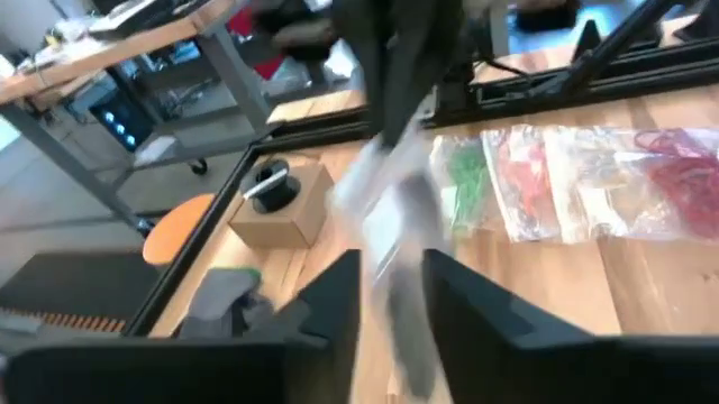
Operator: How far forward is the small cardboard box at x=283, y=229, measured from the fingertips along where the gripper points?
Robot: I'd say 12.1 in.
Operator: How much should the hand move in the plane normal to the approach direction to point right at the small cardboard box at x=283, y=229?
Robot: The gripper should go 4.2 in to the left and 4.8 in down.
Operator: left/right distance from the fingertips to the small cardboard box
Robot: 4.2 in to the left or so.
